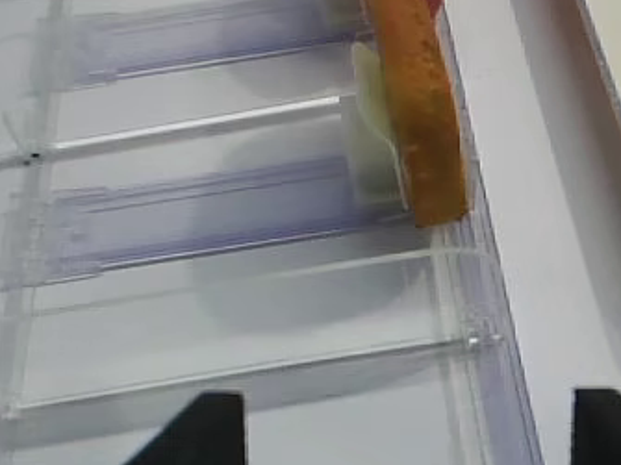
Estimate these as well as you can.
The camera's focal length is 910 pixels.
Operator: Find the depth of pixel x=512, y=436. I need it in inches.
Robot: 11.8 in.
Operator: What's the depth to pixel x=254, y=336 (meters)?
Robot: 0.337 m.
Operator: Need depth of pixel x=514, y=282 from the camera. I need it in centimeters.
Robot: 33.5 cm.
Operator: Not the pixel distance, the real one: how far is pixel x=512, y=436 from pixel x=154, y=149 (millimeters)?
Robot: 193 mm.
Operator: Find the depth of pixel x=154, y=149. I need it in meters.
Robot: 0.394 m.
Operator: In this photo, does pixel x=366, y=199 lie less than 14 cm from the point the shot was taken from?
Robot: Nope.
